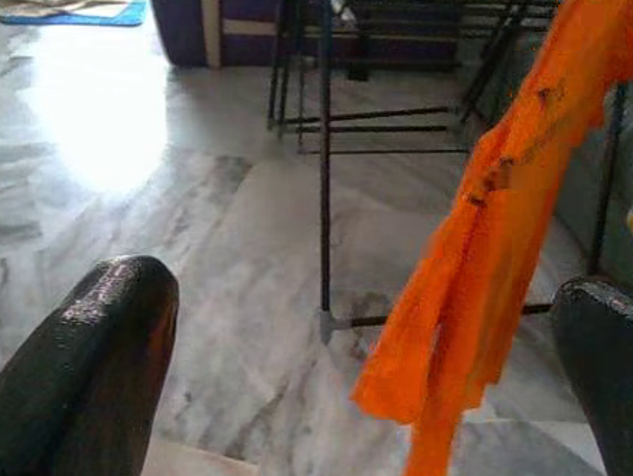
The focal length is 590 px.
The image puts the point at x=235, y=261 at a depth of 129.3cm.
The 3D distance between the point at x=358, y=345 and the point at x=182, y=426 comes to 35.6cm.
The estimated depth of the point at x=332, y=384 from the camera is 104.3cm.
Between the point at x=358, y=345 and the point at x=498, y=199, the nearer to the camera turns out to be the point at x=498, y=199.
